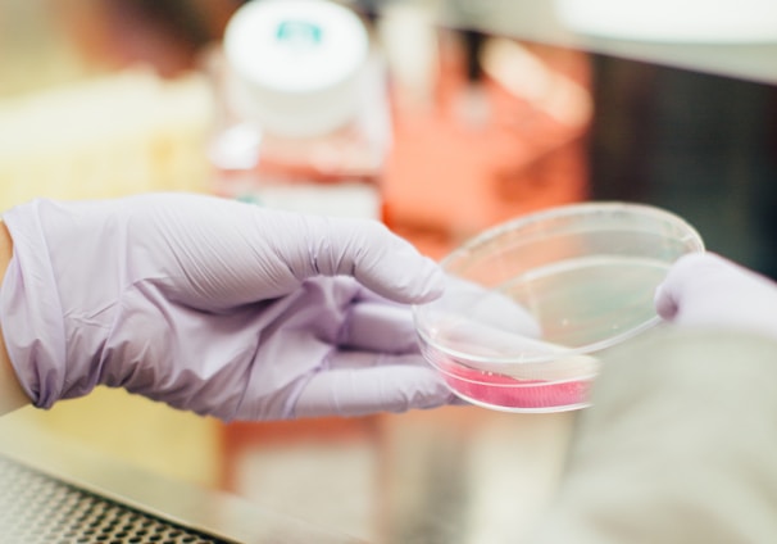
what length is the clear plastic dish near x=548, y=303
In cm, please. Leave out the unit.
9.4
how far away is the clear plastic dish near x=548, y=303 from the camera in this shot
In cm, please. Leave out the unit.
48.3
